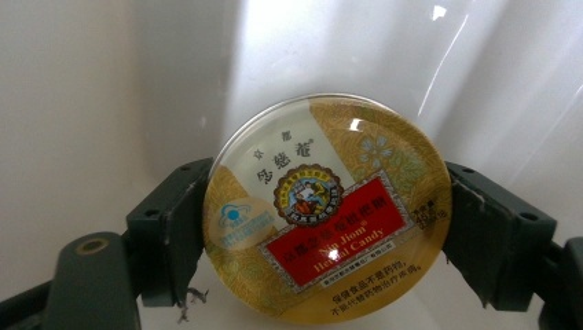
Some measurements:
Give a pixel on the round candy tin, and its distance along the optical axis in centimetres.
column 327, row 209, 7.6 cm
Camera-to-surface at column 257, row 212 range? Reply in plain English.
It's 7.6 cm away.
